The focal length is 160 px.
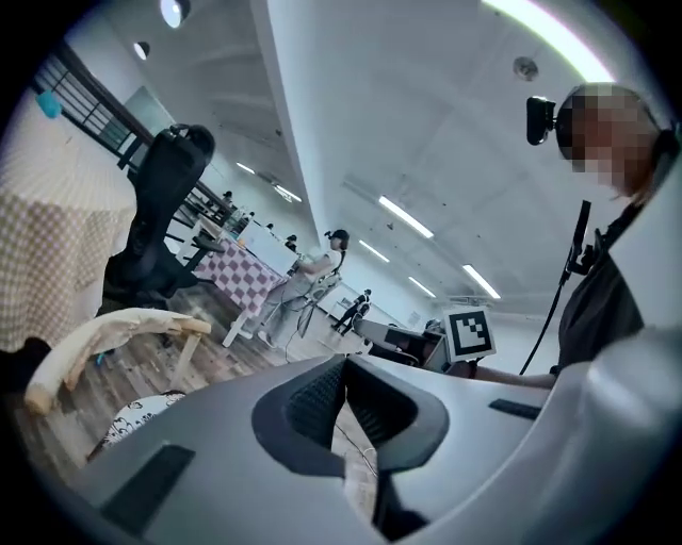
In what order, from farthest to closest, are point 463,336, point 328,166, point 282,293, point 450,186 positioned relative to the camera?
point 328,166 > point 450,186 > point 282,293 > point 463,336

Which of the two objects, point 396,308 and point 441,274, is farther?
point 396,308

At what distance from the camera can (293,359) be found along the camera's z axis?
5.724ft

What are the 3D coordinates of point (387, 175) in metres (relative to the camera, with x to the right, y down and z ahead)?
(0.941, -2.201, 3.106)

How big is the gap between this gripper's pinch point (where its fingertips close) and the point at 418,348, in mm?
128

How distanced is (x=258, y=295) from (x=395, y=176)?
342.7 cm

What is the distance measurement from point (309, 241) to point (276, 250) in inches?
163.80

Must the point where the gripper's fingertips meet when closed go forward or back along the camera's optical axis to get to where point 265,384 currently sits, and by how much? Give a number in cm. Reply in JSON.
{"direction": "back", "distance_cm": 4.6}

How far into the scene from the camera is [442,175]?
2352mm

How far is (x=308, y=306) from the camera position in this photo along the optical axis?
170.8 cm

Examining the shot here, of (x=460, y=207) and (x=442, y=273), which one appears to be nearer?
(x=460, y=207)

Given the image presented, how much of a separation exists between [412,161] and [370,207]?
1.97 m

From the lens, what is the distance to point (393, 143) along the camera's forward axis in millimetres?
2360

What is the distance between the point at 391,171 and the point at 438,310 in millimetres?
5219

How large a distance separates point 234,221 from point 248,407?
1.77m

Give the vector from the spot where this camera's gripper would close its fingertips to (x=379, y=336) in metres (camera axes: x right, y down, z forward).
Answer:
(0.042, 0.032, 0.104)

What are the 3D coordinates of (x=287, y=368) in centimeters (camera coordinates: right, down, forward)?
(-3.3, 5.4, 8.2)

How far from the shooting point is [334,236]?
1.78 meters

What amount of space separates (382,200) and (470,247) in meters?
2.49

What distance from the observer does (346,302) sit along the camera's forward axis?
5.42 metres

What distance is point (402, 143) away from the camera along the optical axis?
2.27 meters

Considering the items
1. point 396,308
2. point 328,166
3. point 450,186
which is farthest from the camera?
point 396,308

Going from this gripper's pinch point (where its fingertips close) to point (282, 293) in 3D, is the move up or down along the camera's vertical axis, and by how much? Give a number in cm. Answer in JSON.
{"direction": "down", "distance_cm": 12.6}

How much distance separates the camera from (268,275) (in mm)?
1175

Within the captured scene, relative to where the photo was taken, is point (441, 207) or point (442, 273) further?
point (442, 273)

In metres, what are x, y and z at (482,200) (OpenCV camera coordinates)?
(2.483, -1.360, 2.213)

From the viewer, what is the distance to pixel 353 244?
18.736ft
